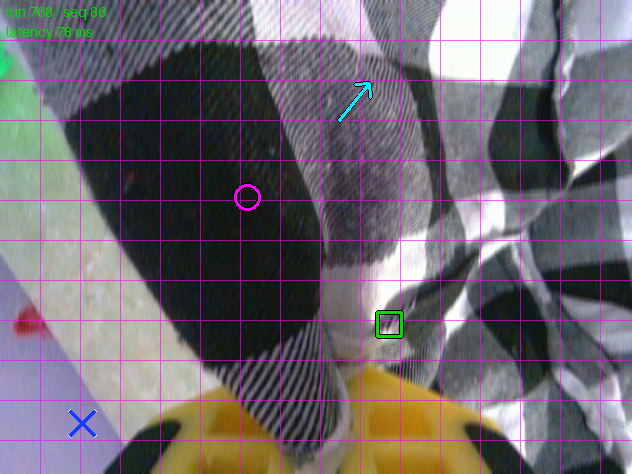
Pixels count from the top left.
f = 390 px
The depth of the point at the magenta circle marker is 5 cm.
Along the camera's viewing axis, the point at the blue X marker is 51 cm out.
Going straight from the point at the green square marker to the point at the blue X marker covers 58 cm.
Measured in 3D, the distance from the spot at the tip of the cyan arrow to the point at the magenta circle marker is 3 cm.
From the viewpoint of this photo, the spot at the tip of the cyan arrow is 7 cm away.
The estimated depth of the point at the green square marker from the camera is 8 cm.
